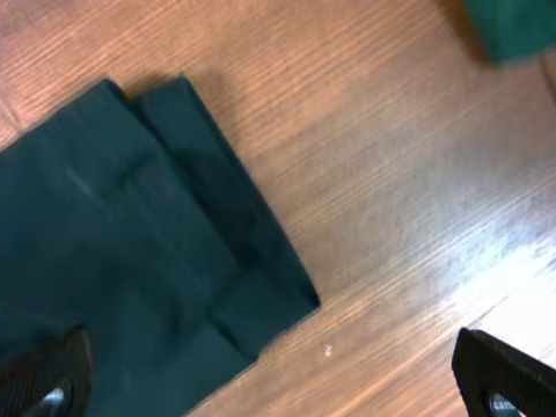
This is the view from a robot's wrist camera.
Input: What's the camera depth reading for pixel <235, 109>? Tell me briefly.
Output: Approximately 0.168 meters.
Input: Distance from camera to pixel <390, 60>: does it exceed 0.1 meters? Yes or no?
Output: Yes.
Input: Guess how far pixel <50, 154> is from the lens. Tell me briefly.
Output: 0.155 meters, roughly.
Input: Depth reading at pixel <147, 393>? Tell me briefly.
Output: Close to 0.172 meters.
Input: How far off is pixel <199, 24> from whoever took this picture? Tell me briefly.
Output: The depth is 0.165 meters.
